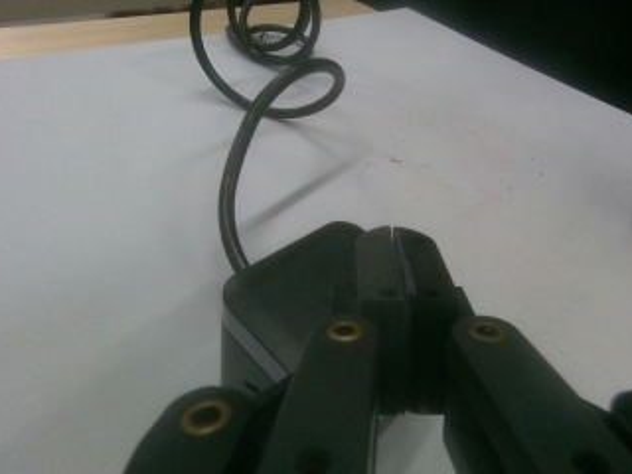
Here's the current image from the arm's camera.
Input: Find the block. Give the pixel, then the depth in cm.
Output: <273, 287>, 13 centimetres
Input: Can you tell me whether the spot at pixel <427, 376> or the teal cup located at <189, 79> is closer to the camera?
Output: I can't find the teal cup in this picture.
